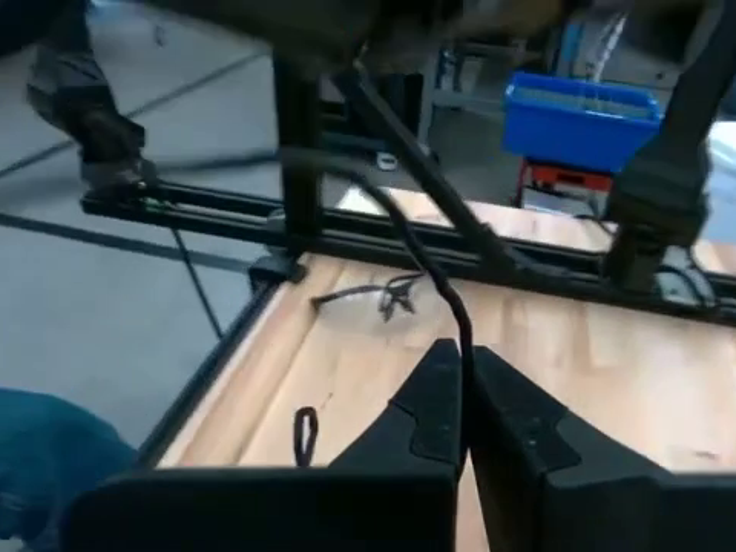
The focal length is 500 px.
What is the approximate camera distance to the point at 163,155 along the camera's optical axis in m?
2.47

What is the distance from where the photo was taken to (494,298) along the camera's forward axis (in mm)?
514

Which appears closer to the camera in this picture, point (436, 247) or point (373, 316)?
point (373, 316)

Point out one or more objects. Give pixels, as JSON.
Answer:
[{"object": "cord", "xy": [463, 328]}]

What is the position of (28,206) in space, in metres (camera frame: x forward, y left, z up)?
(2.081, 1.329, 0.275)

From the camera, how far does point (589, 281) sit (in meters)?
0.51

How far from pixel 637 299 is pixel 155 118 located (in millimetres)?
2882

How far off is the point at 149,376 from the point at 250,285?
1000 millimetres

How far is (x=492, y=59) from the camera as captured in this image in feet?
9.75

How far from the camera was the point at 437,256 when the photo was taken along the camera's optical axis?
21.26 inches

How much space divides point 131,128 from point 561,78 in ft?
6.13

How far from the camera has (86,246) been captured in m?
1.87

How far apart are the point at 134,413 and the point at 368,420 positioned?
1.11 meters

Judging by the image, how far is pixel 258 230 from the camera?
0.58m

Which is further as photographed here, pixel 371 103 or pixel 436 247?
pixel 436 247

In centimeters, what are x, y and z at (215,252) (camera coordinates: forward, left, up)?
(187.5, 55.1, 8.7)

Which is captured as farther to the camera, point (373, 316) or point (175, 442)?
point (373, 316)

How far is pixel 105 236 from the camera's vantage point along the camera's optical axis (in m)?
1.93
